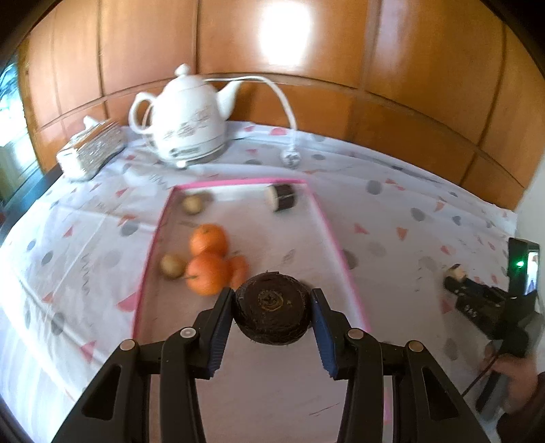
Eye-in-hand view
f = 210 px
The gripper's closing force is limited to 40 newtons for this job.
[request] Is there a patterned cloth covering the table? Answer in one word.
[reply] Yes
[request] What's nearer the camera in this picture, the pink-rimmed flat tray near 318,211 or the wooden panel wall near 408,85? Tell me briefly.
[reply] the pink-rimmed flat tray
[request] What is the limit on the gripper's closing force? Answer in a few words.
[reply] 40 newtons
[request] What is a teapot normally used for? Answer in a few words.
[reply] Brewing and pouring tea
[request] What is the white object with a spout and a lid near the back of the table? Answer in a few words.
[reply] A teapot or kettle
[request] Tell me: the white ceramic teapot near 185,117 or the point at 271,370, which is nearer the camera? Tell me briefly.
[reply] The point at 271,370 is nearer the lens.
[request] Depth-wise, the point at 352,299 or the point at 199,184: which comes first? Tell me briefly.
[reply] The closer one is the point at 352,299.
